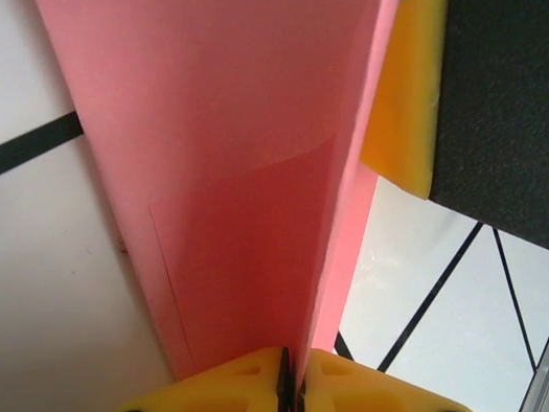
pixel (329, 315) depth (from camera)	11 cm.
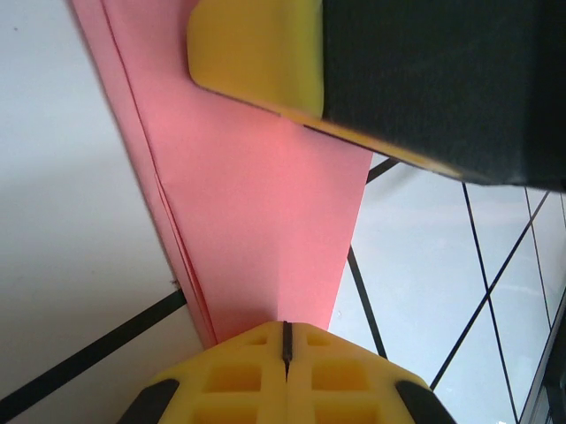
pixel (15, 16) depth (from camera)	6 cm.
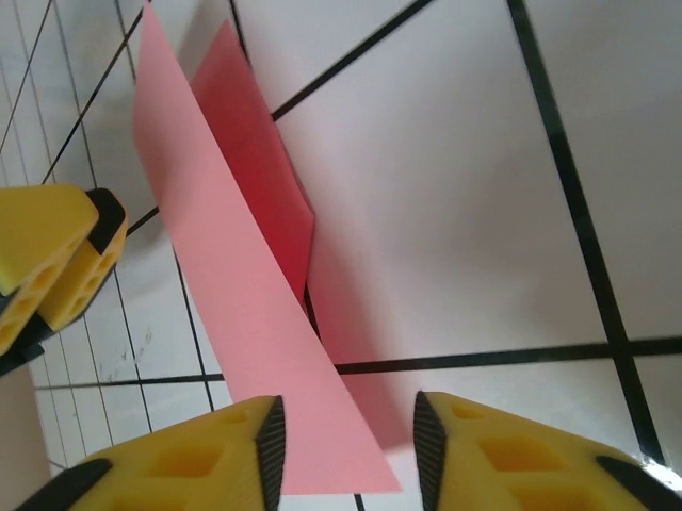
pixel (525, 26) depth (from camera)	10 cm.
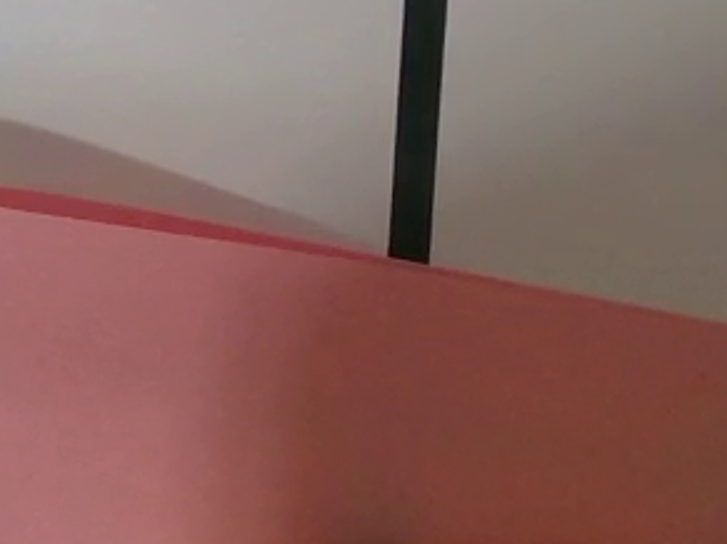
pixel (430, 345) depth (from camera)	9 cm.
